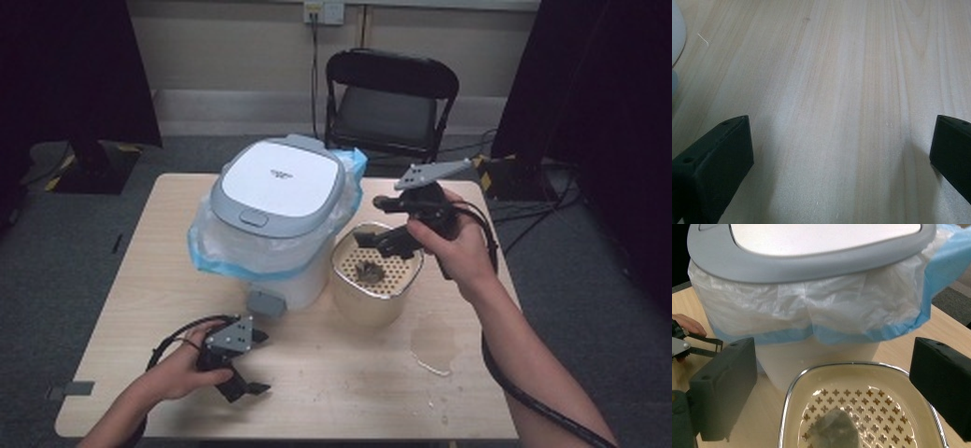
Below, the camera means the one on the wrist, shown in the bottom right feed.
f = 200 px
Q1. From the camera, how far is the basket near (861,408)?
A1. 22.0 cm

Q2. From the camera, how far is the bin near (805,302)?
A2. 13.7 cm

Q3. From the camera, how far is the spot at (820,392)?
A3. 23.0 cm

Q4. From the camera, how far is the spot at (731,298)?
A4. 14.0 cm

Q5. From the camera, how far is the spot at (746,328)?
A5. 16.1 cm

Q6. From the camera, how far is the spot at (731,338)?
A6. 18.4 cm

